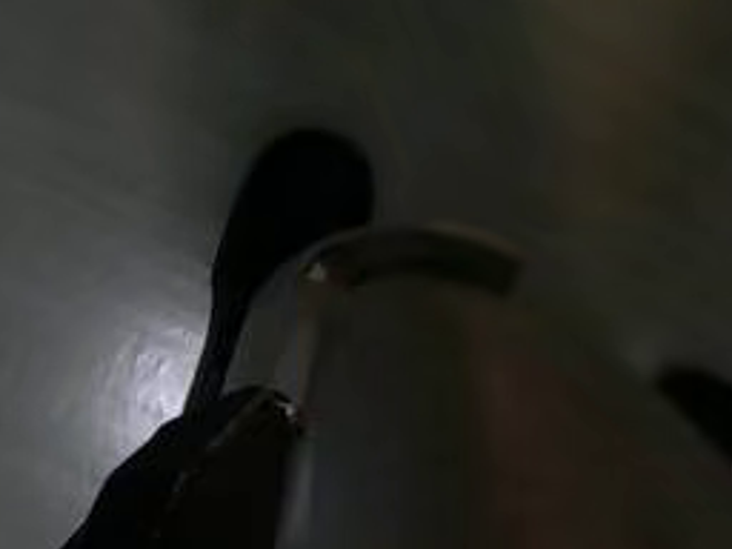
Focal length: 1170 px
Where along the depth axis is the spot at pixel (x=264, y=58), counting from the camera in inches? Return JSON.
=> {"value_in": 23.6}
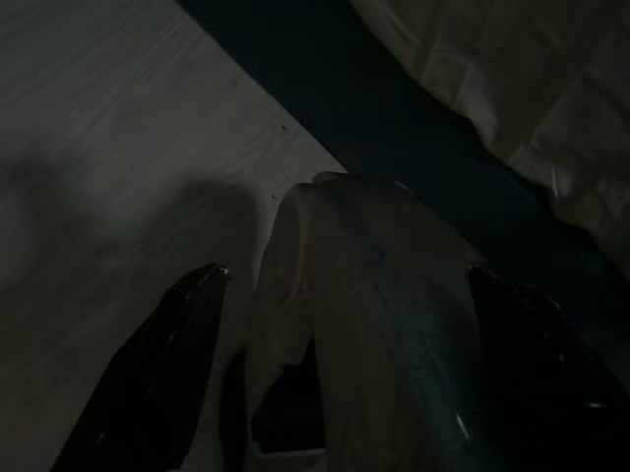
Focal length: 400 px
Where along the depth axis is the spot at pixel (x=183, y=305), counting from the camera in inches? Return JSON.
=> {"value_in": 3.1}
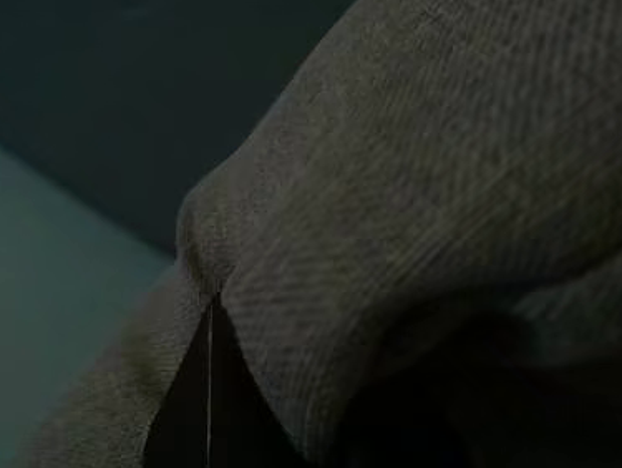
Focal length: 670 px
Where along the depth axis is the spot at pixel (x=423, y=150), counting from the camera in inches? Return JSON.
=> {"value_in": 2.6}
